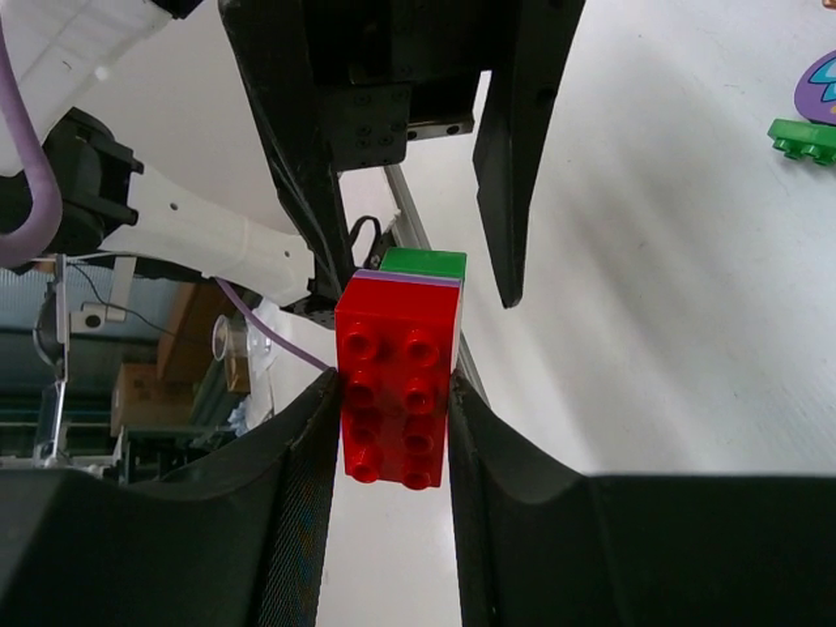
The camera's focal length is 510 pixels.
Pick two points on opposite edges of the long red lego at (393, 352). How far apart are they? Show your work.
True size ≈ 5.9 cm
Opposite edges: (381, 478), (400, 281)
Apparent size = √((400 − 381)² + (478 − 281)²) = 198 px
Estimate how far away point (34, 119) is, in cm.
27.7
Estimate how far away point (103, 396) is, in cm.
495.9
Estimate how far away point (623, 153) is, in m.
0.41
